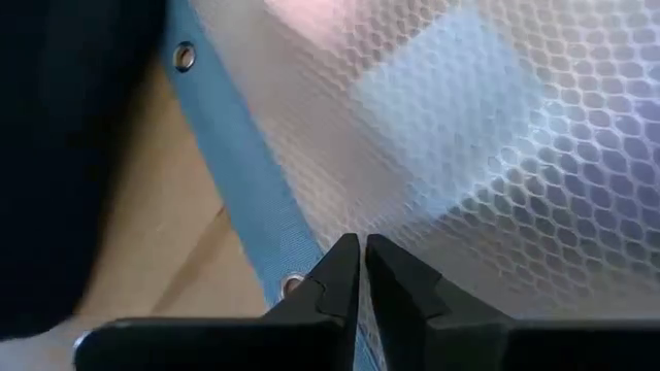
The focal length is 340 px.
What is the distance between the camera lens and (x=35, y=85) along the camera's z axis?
0.117 metres

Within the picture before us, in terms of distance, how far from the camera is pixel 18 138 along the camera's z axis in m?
0.117

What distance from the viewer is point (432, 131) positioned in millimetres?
106

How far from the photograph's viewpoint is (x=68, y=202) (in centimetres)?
13.6

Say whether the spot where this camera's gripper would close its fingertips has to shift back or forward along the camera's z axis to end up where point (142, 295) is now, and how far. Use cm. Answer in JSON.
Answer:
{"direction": "forward", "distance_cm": 3.0}

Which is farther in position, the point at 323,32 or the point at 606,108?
the point at 323,32

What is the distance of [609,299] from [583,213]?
0.023 m

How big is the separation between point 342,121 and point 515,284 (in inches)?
2.94

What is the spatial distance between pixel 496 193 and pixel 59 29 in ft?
0.516

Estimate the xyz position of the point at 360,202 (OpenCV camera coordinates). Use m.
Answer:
(0.009, 0.005, 0.113)

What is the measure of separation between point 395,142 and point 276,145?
0.145 ft

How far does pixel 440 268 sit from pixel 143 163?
0.126 m

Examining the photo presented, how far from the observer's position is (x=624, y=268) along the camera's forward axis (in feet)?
0.285

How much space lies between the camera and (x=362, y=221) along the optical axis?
112 mm

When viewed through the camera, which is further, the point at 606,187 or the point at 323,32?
the point at 323,32

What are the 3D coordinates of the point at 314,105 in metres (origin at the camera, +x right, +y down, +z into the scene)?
(-0.007, -0.030, 0.122)

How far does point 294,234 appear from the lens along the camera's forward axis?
0.116 metres

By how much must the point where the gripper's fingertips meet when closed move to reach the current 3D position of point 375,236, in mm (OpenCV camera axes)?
(3, -5, -9)

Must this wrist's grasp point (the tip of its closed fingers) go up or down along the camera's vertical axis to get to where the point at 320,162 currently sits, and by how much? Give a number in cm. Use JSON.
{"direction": "up", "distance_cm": 2.8}

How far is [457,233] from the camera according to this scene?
10.1 centimetres

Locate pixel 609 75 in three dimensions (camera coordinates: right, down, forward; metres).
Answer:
(0.076, -0.031, 0.091)

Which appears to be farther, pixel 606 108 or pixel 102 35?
pixel 102 35

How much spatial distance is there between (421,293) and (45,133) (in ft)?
0.466

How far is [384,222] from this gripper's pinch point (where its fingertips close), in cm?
1.0

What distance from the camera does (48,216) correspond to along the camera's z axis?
0.131 metres
